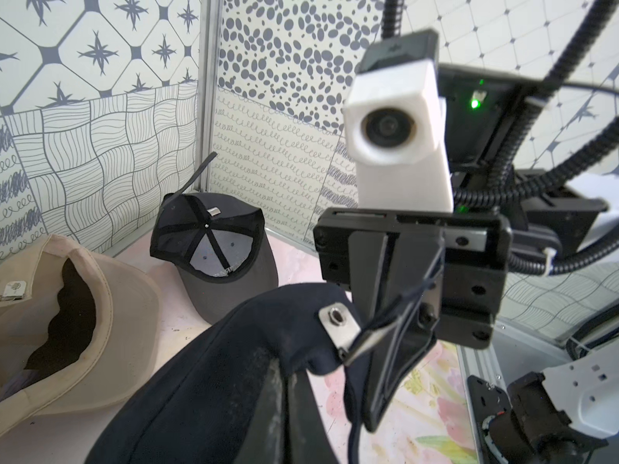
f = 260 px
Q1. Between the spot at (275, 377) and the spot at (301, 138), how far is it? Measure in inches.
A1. Roughly 23.2in

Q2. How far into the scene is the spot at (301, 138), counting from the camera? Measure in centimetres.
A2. Roughly 61.5cm

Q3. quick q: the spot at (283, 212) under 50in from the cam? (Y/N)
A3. Y

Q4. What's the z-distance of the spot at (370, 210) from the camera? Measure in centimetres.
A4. Roughly 16.3cm

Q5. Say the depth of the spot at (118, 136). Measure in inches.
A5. Roughly 16.8in

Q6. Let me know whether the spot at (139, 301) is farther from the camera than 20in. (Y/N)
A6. N

